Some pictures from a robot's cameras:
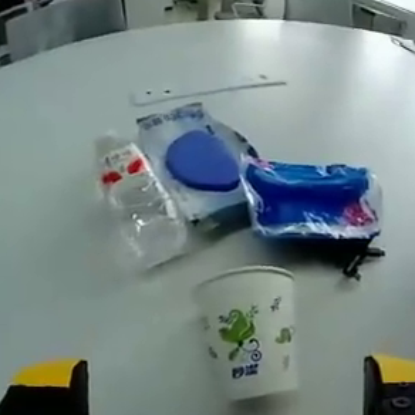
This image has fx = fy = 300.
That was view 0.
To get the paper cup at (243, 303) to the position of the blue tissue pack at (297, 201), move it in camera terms 5 centimeters right, 7 centimeters up and 9 centimeters forward.
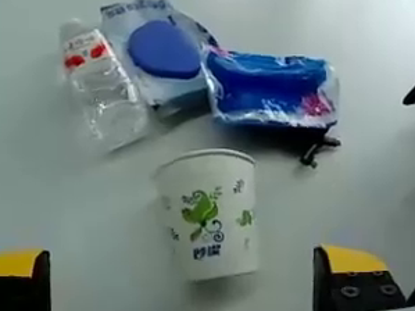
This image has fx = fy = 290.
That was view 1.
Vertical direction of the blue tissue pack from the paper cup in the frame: up
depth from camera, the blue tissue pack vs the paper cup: farther
